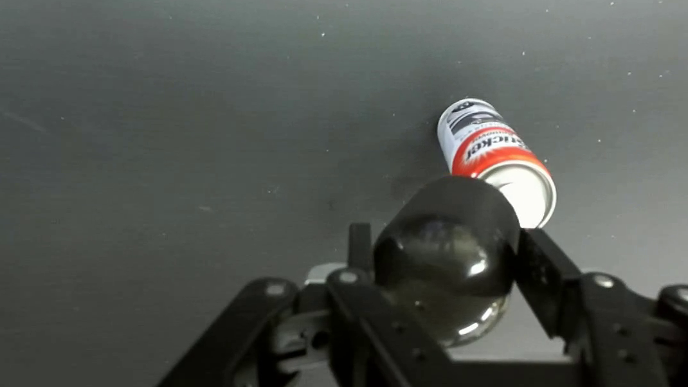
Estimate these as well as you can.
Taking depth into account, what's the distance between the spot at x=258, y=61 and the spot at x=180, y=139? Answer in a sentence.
Measured point to point, the spot at x=258, y=61 and the spot at x=180, y=139 are 0.101 m apart.
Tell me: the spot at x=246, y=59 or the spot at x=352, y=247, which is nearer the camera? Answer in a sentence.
Between the spot at x=246, y=59 and the spot at x=352, y=247, the one that comes first in depth is the spot at x=352, y=247.
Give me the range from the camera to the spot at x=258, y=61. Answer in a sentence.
Relative to the camera, the spot at x=258, y=61 sits at a depth of 0.386 m.
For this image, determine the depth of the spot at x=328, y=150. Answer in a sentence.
The z-distance from the camera to the spot at x=328, y=150 is 0.413 m.
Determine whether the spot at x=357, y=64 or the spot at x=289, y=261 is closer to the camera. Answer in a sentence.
Weighing the spot at x=357, y=64 against the spot at x=289, y=261 for camera distance, the nearer is the spot at x=357, y=64.
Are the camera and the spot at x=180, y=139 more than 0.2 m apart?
yes
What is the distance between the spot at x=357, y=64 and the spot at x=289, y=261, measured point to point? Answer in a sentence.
The spot at x=357, y=64 and the spot at x=289, y=261 are 0.201 m apart.
